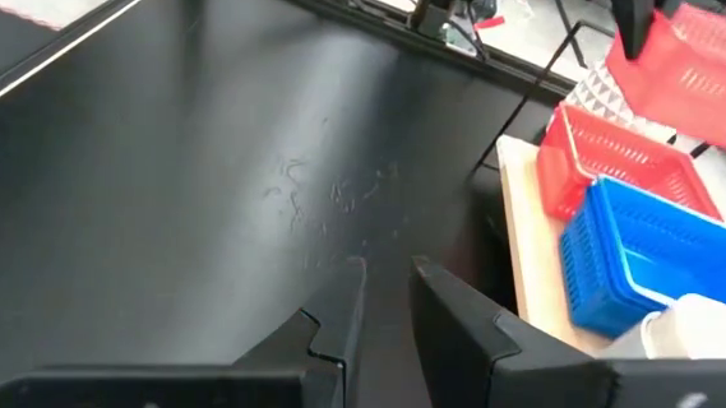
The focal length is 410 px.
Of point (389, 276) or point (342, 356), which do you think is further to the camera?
point (389, 276)

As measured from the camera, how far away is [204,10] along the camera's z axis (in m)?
0.522

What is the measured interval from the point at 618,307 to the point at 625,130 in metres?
0.230

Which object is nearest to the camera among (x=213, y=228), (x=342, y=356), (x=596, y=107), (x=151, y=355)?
(x=342, y=356)

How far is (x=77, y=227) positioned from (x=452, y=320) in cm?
32.1

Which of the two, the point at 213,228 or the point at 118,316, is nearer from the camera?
the point at 118,316

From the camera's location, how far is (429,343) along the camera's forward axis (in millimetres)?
89

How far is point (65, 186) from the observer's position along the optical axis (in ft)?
1.044

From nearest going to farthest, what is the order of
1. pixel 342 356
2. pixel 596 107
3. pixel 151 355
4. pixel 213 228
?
1. pixel 342 356
2. pixel 151 355
3. pixel 213 228
4. pixel 596 107

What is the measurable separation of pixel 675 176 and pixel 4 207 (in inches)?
23.72

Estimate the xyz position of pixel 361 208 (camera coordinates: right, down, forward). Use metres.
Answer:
(-0.001, 0.004, 0.394)

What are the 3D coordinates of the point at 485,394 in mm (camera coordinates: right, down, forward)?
(19, 29, 63)

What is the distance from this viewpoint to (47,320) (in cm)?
25.9

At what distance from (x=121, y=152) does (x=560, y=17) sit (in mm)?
3682

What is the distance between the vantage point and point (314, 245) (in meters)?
0.353

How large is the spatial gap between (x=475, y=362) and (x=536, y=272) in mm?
314

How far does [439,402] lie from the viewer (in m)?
0.084

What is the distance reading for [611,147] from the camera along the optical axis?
17.53 inches

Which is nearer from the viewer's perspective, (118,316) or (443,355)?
(443,355)

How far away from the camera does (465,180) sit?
0.464m

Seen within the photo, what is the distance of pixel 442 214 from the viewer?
0.419 meters

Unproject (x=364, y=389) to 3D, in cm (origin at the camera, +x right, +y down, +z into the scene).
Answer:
(0.1, 13.1, 29.1)

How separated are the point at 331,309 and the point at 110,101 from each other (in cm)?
40.2
